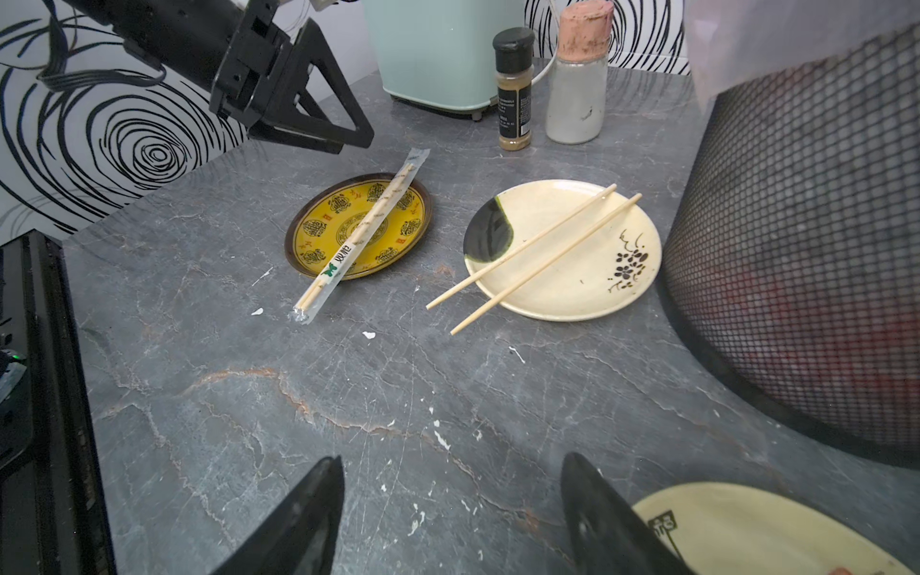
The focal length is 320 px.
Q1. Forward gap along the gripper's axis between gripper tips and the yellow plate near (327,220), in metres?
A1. 0.284

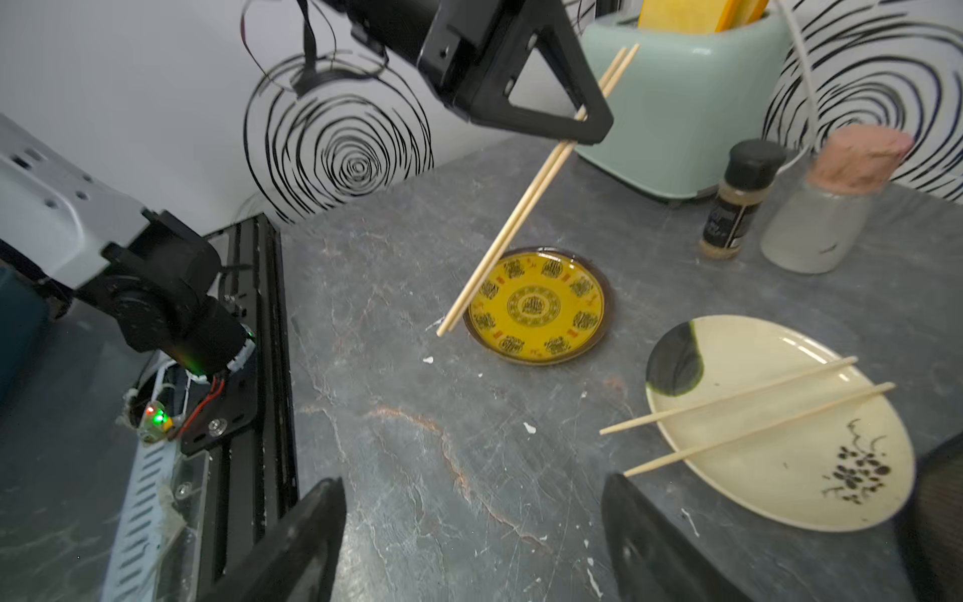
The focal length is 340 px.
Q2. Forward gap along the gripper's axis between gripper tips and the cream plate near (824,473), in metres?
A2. 0.089

